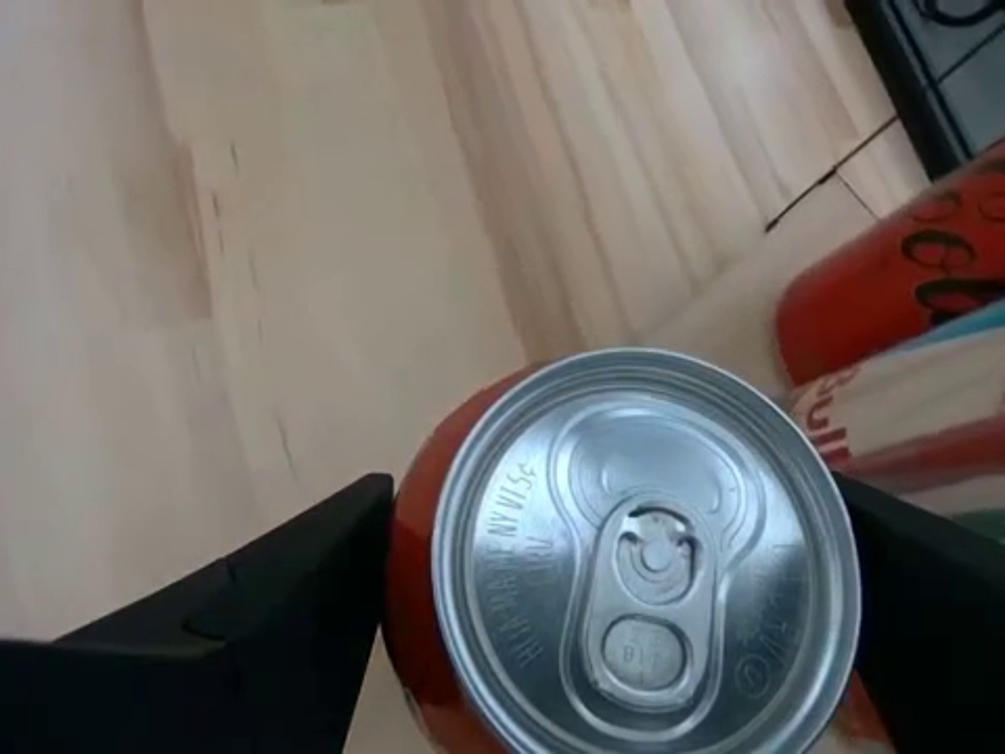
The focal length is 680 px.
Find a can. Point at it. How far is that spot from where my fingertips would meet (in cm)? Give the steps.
Where the fingertips would meet: pixel (612, 497), depth ≈ 10.9 cm
Can: pixel (622, 616), depth ≈ 7.8 cm
Forward = object depth − fingertip depth = 7.8 − 10.9 = -3.1 cm
Right of the fingertips ≈ -0.2 cm
Down from the fingertips ≈ 0.8 cm
Distance = √(forward² + right² + down²) = √((-3.1)² + (-0.2)² + 0.8²) = 3.2 cm
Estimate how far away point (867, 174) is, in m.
0.379
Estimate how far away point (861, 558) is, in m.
0.089
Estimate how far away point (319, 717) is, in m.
0.078
